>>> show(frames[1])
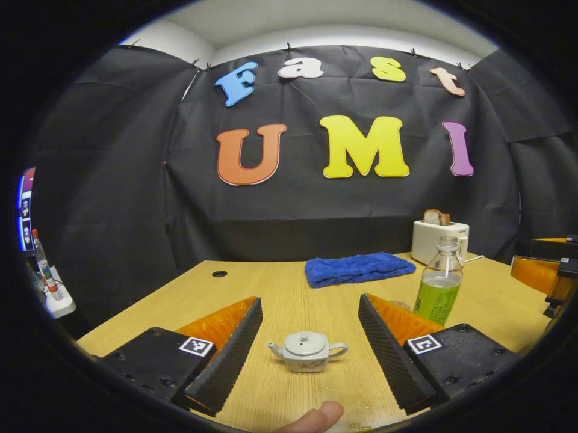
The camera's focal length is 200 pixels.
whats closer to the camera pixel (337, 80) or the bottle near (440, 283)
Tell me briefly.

The bottle near (440, 283), it seems.

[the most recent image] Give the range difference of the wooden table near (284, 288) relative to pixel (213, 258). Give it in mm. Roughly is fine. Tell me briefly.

Roughly -278mm.

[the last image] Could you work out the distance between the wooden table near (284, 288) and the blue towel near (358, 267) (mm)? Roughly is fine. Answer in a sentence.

It comes to 218mm.

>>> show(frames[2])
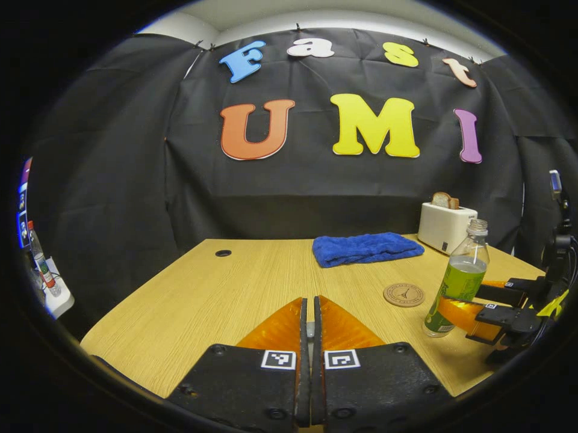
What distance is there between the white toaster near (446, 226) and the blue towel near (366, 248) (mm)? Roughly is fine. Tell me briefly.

Looks like 265mm.

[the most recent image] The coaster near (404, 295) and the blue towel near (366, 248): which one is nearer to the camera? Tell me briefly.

the coaster

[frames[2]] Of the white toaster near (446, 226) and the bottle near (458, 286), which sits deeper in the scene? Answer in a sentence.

The white toaster lies farther out.

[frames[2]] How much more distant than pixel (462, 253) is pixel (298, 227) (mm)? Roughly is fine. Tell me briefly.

by 518mm

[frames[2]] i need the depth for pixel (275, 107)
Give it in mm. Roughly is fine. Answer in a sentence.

The depth is 627mm.

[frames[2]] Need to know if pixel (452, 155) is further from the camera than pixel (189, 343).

Yes.

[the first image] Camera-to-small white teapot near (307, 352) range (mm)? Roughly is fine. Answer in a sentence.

That's 166mm.

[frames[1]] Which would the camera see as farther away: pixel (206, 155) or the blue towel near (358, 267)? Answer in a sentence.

Pixel (206, 155) is the more distant one.

